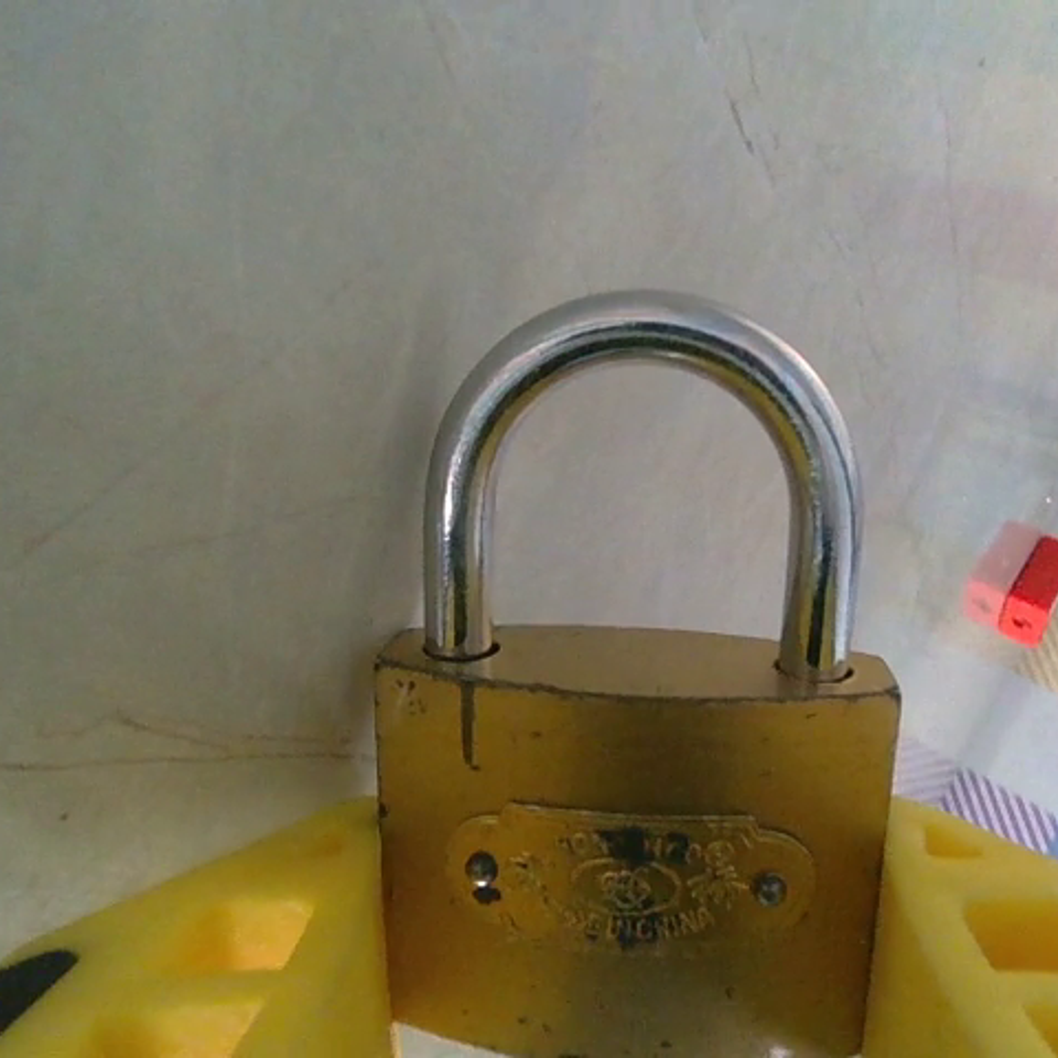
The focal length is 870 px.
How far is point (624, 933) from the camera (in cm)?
7.7
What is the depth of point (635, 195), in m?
0.087
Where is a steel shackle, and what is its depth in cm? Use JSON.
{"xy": [697, 336], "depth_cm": 7.5}
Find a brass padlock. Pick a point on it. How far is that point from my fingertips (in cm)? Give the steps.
Where the fingertips would meet: pixel (632, 859), depth ≈ 9.3 cm
Brass padlock: pixel (633, 816), depth ≈ 7.4 cm
Forward = object depth - fingertip depth = 7.4 - 9.3 = -1.9 cm
Right of the fingertips ≈ 0.0 cm
Down from the fingertips ≈ -1.1 cm
Distance = sqrt(forward^2 + right^2 + down^2) = sqrt((-1.9)^2 + 0.0^2 + (-1.1)^2) = 2.2 cm
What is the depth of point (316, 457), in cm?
6.9
